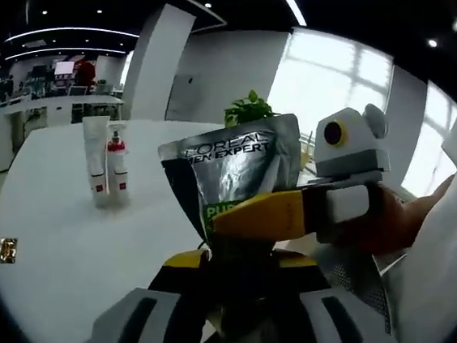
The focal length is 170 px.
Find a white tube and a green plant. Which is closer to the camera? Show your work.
White tube: at (96, 161), depth ≈ 24.2 cm
Green plant: at (249, 111), depth ≈ 107.2 cm
Depths: 24.2 < 107.2
Closer: white tube
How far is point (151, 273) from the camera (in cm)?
20.4
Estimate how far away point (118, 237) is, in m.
0.24
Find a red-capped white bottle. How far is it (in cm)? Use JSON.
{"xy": [117, 165], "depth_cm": 27.8}
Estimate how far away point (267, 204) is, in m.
0.08
